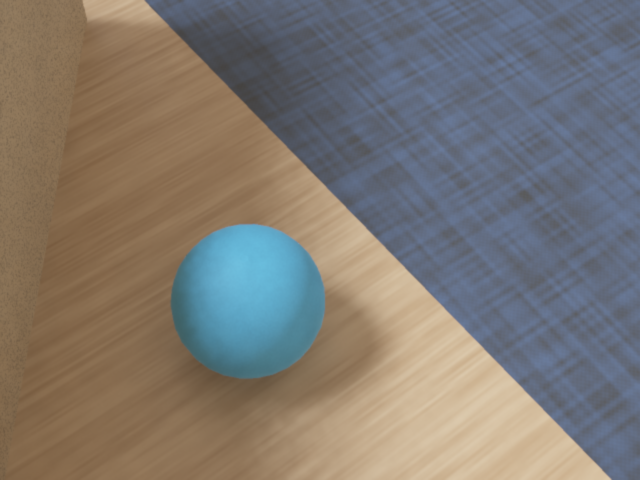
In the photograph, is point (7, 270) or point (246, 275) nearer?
point (246, 275)

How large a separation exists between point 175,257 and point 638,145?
0.707 ft

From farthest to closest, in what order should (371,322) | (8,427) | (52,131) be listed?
(52,131) → (371,322) → (8,427)

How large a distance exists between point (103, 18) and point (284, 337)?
229 millimetres

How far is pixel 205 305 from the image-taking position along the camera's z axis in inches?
12.73

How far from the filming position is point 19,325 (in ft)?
1.173

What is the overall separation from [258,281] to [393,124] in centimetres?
14.5

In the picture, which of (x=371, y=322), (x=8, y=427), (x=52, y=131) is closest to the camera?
(x=8, y=427)

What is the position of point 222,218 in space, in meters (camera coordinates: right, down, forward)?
(-0.042, -0.009, 0.405)

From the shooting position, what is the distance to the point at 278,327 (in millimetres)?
324

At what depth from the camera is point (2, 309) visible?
13.28 inches

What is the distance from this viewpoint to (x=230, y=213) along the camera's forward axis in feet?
1.335

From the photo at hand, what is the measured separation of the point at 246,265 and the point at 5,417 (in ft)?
0.344

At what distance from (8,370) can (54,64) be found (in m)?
0.141

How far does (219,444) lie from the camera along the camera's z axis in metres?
0.347

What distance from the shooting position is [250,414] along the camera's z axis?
0.354 meters

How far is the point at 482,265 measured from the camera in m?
0.394

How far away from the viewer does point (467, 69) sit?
0.459m

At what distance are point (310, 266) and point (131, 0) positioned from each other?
0.710 ft

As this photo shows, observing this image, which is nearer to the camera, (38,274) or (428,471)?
(428,471)

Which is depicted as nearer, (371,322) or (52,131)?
(371,322)

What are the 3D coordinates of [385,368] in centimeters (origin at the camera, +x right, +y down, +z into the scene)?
(2.5, 5.0, 36.5)

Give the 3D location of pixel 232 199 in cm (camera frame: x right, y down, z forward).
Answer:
(-3.8, -1.8, 41.1)
